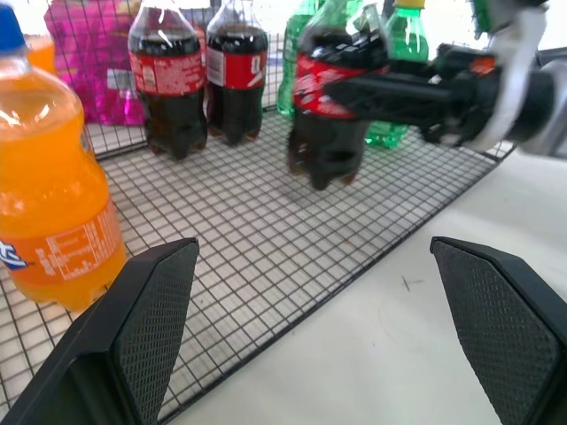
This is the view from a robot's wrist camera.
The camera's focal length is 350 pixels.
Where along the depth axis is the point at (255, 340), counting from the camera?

Roughly 20.6 centimeters

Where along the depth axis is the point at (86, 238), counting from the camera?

Roughly 18.4 centimeters

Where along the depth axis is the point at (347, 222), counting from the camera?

Roughly 29.4 centimeters

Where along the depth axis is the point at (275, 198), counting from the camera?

Roughly 31.3 centimeters

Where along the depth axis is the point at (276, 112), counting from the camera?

Roughly 45.3 centimeters

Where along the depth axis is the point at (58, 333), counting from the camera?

Roughly 20.4 centimeters

